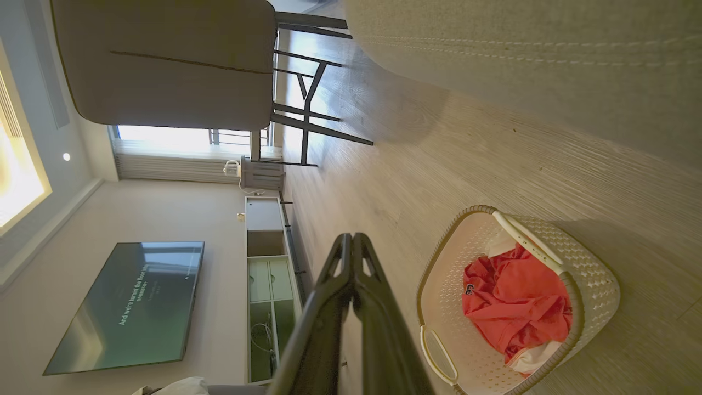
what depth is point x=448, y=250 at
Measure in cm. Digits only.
47.6
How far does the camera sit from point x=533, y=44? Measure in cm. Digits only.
16.0
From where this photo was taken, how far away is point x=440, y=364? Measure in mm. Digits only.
483
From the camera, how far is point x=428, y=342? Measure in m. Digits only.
0.516
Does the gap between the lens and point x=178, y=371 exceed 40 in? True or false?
True.
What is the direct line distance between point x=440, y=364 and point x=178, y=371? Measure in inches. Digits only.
75.3
